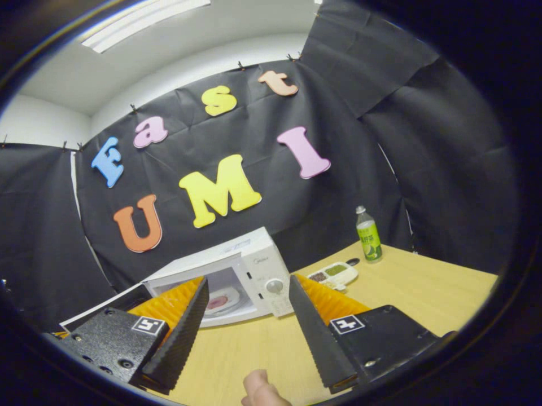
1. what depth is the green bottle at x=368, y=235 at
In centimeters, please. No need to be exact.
The depth is 52 cm.
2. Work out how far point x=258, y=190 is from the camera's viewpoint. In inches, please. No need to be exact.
It's about 32 in away.
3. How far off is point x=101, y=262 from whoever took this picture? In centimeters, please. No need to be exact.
Close to 62 cm.
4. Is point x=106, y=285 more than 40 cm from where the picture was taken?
yes
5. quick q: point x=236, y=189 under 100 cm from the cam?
yes
